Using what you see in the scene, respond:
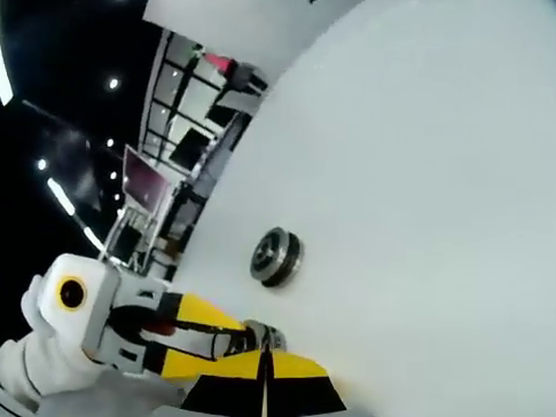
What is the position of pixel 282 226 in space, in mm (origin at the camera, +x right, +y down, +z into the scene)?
(4, 16, 216)

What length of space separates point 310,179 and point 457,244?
15.4 cm

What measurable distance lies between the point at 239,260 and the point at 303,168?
0.393ft

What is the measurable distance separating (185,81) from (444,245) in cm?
394.1

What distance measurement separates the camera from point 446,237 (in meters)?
0.08

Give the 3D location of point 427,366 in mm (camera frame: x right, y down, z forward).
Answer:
(54, 53, 60)

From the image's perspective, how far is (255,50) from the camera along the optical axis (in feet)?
6.49

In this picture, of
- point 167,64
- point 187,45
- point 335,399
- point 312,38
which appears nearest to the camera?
point 335,399

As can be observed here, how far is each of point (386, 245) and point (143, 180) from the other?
89.6 cm

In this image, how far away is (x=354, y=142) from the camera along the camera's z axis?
18.6 cm

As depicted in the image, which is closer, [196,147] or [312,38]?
[312,38]

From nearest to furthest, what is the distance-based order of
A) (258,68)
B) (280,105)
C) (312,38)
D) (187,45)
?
(280,105) < (312,38) < (258,68) < (187,45)

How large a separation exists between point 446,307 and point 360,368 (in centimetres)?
4.4

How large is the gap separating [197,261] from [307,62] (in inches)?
25.32

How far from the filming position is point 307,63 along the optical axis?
64.5cm

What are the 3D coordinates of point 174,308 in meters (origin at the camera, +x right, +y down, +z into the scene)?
(-0.070, 0.067, 0.144)

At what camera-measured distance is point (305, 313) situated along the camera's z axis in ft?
0.43

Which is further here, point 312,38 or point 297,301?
point 312,38

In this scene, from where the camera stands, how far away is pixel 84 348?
0.398ft

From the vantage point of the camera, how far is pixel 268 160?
372 mm

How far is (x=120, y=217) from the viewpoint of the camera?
14.947ft

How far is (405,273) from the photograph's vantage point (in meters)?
0.09

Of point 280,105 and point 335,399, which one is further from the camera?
point 280,105
